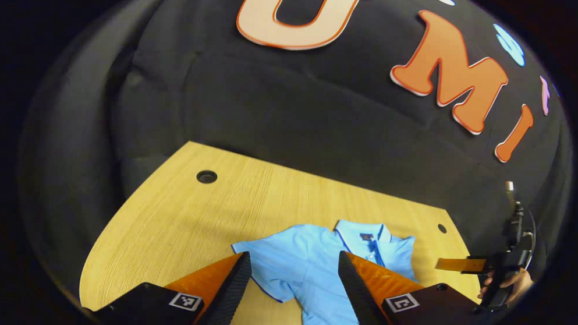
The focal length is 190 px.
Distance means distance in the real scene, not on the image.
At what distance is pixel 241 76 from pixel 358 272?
51.8 centimetres

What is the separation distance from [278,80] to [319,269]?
0.504 meters

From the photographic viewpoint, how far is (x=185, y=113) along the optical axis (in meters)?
0.529

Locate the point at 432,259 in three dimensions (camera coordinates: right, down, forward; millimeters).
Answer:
(437, 326, 364)

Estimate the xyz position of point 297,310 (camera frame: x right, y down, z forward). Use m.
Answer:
(0.011, 0.281, 0.217)

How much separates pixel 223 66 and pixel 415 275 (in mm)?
817

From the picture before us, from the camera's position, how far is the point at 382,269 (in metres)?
0.100

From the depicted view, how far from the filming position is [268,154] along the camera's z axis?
0.597 meters

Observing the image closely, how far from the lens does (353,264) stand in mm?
116

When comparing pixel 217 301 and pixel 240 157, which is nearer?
pixel 217 301

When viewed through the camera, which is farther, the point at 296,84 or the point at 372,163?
the point at 372,163

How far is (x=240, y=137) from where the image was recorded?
569 mm

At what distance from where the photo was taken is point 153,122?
55.4 cm

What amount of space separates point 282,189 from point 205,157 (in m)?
0.271

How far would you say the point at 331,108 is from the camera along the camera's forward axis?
46.5cm

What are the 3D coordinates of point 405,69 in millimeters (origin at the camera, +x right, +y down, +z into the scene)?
(286, -272, 340)

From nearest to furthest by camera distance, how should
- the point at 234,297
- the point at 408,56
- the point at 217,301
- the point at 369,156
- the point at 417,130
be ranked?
the point at 217,301 → the point at 234,297 → the point at 408,56 → the point at 417,130 → the point at 369,156

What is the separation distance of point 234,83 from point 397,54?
1.420 ft

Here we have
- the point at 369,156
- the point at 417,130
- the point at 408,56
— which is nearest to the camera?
the point at 408,56

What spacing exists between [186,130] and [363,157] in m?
0.599

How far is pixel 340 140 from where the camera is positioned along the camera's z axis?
52.2cm

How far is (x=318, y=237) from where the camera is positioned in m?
0.381

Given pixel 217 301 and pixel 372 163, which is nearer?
pixel 217 301
